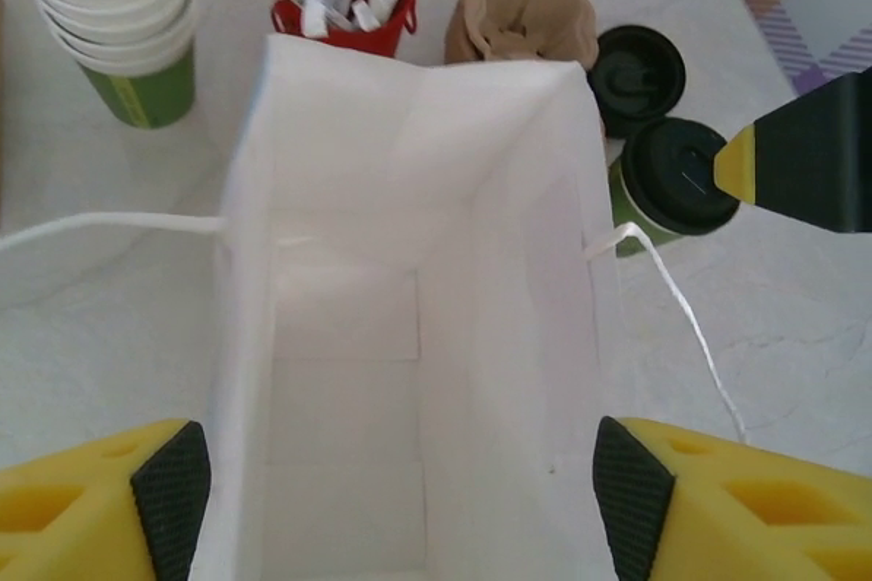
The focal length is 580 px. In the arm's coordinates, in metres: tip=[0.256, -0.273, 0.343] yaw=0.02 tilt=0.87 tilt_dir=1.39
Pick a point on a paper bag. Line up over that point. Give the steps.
Paper bag: pixel (419, 143)
Spot straight below the gripper: (290, 467)
Error right in the image ~ 0.035 m
Error up in the image ~ 0.125 m
Image right, in the arm's axes = (cos(yaw), sin(yaw)) = (cos(0.02), sin(0.02)) = (1.000, 0.020)
Image up, in the arm's axes = (-sin(yaw), cos(yaw)) = (-0.020, 1.000)
Move = error right * image right + error up * image up = 0.035 * (1.000, 0.020) + 0.125 * (-0.020, 1.000) = (0.033, 0.126) m
New position = tip + move = (0.256, -0.273) + (0.033, 0.126) = (0.289, -0.147) m
Distance to move = sqrt(0.033**2 + 0.126**2) = 0.130 m
Lined up already (within 0.02 m)? 0.130 >= 0.02, so no
